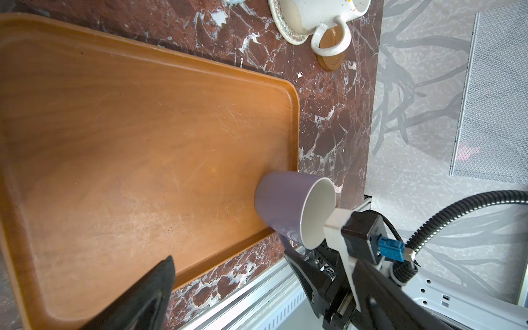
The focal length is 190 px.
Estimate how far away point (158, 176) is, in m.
0.182
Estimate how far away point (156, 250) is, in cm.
18.7
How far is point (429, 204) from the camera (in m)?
0.581
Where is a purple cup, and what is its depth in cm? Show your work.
Pixel: (281, 207)
Endpoints: (282, 235), (305, 174)
Apparent size = sqrt((305 - 282)^2 + (235 - 174)^2) = 65 px
Real size ≈ 7.8 cm
Distance from the camera = focal length * real size / apparent size = 190 * 7.8 / 65 = 22.8 cm
